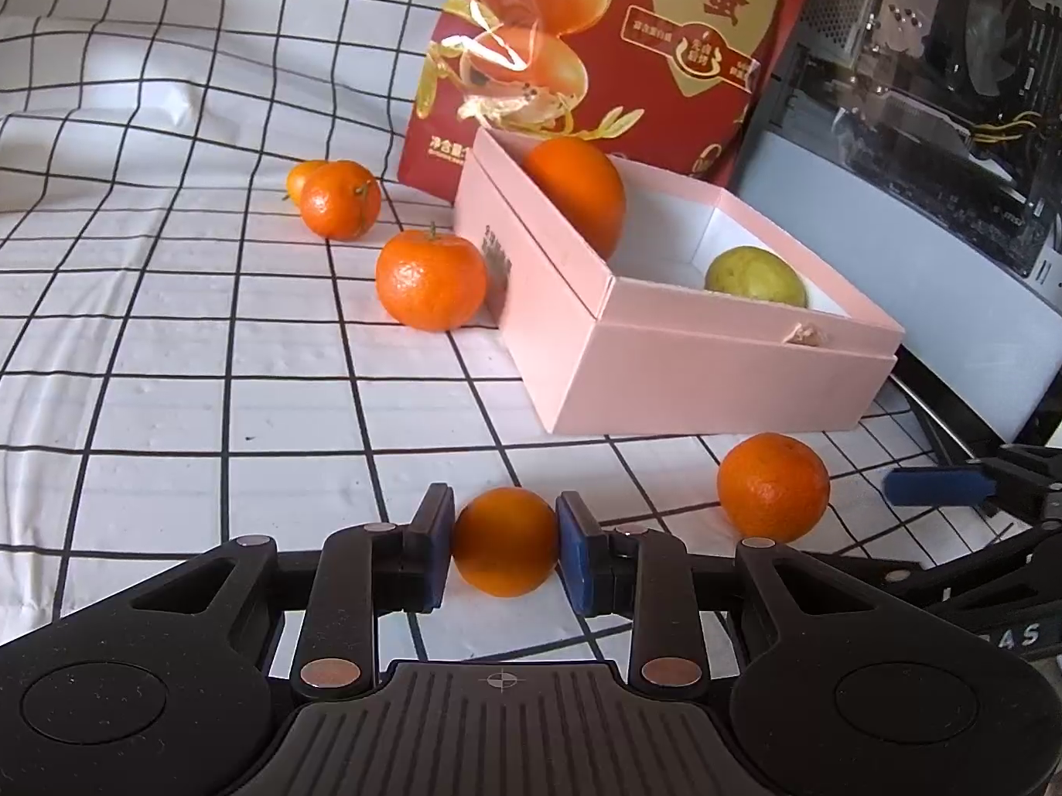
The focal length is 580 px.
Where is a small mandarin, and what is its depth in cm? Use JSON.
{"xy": [504, 540], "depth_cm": 13.1}
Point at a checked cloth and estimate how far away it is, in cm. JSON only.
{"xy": [112, 335], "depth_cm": 19.4}
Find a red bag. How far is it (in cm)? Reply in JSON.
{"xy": [623, 10], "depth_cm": 32.6}
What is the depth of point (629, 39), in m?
0.337
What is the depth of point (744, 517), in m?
0.186
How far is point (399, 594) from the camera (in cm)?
9.8
